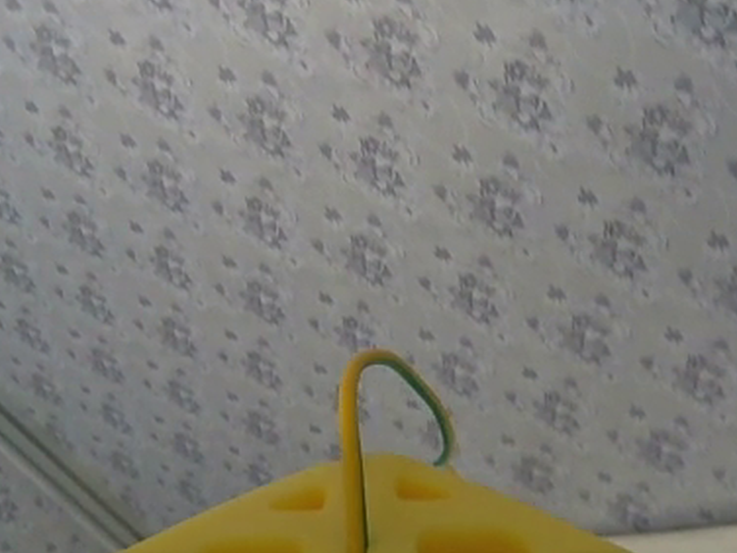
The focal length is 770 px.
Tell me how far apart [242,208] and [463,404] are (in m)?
0.251

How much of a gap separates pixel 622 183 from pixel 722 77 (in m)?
0.090

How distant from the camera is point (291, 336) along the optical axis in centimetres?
67.6

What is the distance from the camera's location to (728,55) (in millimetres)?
421

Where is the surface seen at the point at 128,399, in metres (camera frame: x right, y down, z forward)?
(-0.253, 0.128, 0.814)

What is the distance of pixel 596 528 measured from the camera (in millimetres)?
719

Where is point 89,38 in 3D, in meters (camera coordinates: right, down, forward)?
(-0.204, -0.174, 0.539)

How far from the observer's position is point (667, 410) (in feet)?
1.980

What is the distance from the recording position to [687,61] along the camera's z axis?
16.91 inches

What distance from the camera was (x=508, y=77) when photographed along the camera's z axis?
0.467 metres

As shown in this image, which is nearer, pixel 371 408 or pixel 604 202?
pixel 604 202

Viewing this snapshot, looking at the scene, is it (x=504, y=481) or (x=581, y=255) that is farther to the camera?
(x=504, y=481)

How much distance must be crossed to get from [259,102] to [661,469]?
17.21 inches

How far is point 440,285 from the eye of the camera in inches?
23.22

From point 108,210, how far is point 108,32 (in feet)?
0.555

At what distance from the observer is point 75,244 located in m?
0.685

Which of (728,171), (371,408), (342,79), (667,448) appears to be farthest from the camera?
(371,408)
